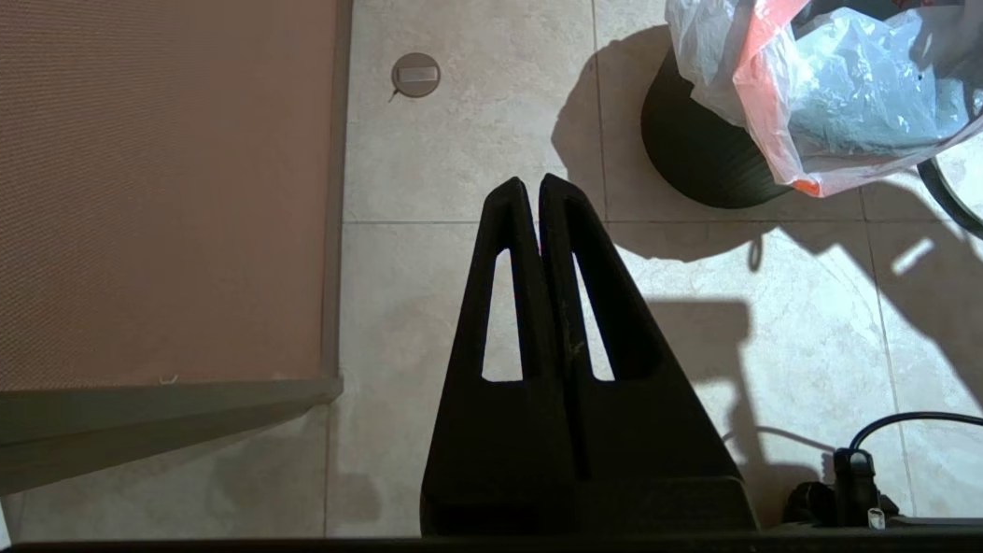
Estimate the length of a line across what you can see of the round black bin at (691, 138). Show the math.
Actual size ~ 17.6 cm
Edges: (649, 91), (750, 206)
Size in pixels = sqrt((750 - 649)**2 + (206 - 91)**2) = 153 px
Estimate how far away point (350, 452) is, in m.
0.63
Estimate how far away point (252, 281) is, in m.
0.44
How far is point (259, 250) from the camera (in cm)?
45.7
